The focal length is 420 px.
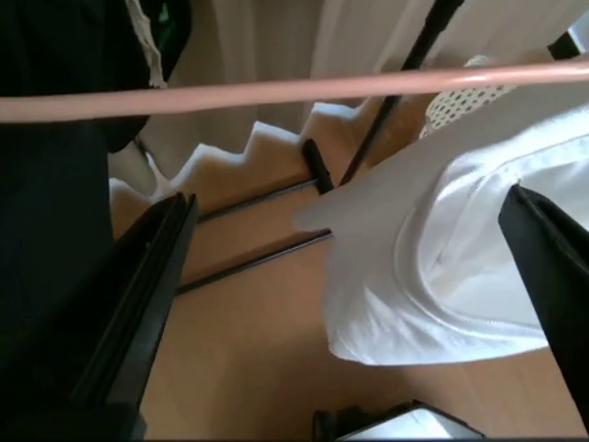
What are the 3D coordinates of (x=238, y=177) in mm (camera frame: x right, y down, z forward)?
(-160, -128, 1234)

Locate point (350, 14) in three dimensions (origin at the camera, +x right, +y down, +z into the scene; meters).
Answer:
(0.126, -0.458, 0.918)

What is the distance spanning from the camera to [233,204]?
1.21m

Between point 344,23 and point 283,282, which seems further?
point 283,282

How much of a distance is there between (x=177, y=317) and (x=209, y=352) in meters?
0.13

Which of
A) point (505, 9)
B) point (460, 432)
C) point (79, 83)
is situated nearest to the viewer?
point (79, 83)

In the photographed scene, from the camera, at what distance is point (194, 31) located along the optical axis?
715 millimetres

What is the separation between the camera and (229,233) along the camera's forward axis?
1191mm

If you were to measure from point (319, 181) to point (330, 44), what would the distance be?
40.1 centimetres

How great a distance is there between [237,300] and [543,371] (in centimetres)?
87.6

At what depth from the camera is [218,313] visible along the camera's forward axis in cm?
113.3

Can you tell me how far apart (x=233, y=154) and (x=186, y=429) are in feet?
2.45

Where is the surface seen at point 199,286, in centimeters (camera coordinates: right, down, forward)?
(-25.3, 17.5, 114.5)

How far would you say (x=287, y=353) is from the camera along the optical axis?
1.11 meters

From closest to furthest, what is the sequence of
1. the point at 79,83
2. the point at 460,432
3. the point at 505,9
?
the point at 79,83
the point at 460,432
the point at 505,9

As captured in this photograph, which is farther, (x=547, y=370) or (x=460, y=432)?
(x=547, y=370)

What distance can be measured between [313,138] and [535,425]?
102.1cm

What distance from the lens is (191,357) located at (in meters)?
1.10

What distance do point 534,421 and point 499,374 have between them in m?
0.15

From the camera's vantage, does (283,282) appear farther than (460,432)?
Yes

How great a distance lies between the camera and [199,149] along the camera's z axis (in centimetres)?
124.8

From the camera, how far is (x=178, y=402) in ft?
3.49

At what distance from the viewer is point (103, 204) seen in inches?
16.63
